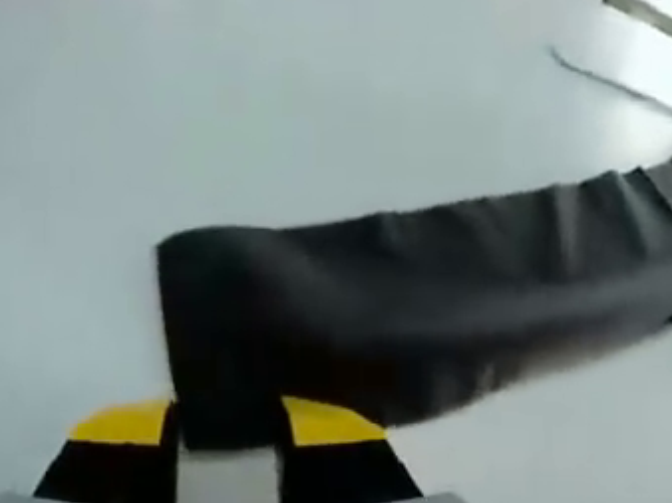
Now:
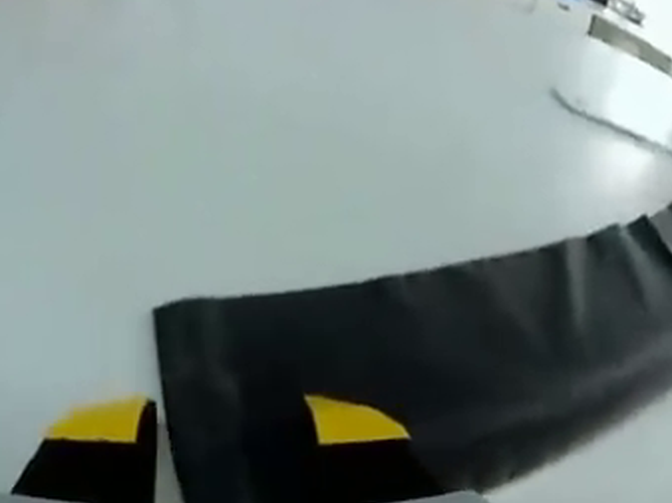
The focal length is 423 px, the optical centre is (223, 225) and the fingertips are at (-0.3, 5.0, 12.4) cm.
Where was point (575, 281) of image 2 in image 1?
[565, 220]
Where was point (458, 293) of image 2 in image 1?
[447, 230]
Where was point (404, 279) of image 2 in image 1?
[395, 217]
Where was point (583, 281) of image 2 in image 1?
[574, 221]
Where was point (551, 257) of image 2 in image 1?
[541, 199]
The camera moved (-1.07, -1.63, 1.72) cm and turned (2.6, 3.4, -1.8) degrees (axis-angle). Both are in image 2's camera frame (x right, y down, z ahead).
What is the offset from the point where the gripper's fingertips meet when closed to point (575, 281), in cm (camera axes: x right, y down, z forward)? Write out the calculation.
Same point in image 1: (565, 220)
Lens distortion: too large to triangulate
Estimated depth ≈ 15.9 cm
Right of the camera ≈ 18.0 cm
Down from the camera ≈ 2.8 cm
From the fingertips = (right, down, depth) - fingertips = (18.0, 2.8, 15.9) - (-0.3, 5.0, 12.4) = (18.3, -2.2, 3.5) cm
Is that point where the fingertips would close? no
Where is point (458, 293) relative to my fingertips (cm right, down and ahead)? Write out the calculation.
Same point in image 1: (447, 230)
Lens distortion: too large to triangulate
Estimated depth ≈ 16.6 cm
Right of the camera ≈ 10.5 cm
Down from the camera ≈ 3.0 cm
From the fingertips = (right, down, depth) - fingertips = (10.5, 3.0, 16.6) - (-0.3, 5.0, 12.4) = (10.8, -2.0, 4.2) cm
Is that point where the fingertips would close? no
